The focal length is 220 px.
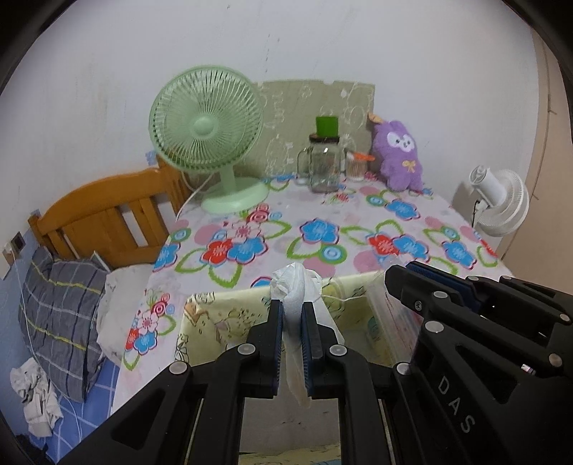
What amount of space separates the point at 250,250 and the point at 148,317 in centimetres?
21.0

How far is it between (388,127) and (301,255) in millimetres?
470

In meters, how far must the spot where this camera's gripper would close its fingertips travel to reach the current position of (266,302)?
0.067

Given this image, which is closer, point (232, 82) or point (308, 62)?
point (232, 82)

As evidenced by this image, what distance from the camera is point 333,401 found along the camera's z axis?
0.182 meters

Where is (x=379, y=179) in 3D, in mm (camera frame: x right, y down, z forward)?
(262, -204, 573)

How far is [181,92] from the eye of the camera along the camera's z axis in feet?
0.887

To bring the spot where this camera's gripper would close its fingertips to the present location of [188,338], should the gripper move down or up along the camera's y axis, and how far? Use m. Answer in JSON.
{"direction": "down", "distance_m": 0.040}

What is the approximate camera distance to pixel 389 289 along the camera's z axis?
124 millimetres

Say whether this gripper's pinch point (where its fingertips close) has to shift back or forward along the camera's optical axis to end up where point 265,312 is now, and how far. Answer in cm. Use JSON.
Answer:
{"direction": "forward", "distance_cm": 7.0}

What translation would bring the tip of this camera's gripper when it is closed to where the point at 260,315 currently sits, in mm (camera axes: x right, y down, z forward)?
(-26, 28, 72)

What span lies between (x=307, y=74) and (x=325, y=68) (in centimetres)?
5.4

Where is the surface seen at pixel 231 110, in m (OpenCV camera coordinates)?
(-0.098, -0.239, 0.314)

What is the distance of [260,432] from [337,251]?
293 mm

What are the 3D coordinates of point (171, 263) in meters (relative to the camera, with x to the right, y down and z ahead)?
(-0.218, 0.025, 0.368)

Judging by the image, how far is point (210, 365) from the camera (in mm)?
73

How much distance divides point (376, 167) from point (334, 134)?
216 millimetres

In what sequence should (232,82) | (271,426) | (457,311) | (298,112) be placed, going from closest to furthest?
(457,311), (271,426), (232,82), (298,112)

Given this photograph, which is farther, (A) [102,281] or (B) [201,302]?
(A) [102,281]

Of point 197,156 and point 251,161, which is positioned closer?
point 197,156

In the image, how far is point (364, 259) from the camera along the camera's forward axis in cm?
34.5

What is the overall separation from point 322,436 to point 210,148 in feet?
1.463

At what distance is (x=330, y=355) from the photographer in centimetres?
7.6

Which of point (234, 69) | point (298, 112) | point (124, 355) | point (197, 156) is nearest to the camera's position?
point (124, 355)

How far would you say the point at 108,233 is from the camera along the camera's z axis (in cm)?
62.1

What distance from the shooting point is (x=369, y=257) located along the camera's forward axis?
1.145ft

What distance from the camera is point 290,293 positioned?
0.403 ft
